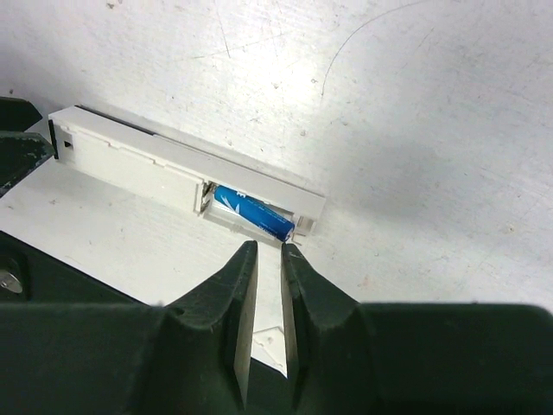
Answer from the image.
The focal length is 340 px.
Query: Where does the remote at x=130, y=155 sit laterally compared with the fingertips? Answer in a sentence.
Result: I'd say 0.070 m left.
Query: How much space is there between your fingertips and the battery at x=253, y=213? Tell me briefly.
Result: Approximately 0.022 m.
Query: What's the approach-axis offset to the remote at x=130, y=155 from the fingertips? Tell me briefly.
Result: 0.048 m along the approach axis.
